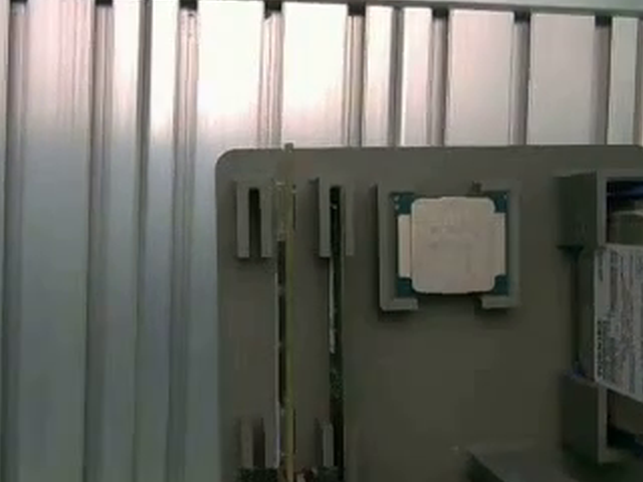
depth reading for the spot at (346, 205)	34.8 centimetres
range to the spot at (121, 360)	36.6 centimetres
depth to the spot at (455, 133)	38.4 centimetres
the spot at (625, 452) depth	35.1 centimetres
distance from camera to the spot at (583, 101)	39.3 centimetres
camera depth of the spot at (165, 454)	36.9 centimetres
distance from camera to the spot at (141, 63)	36.9 centimetres
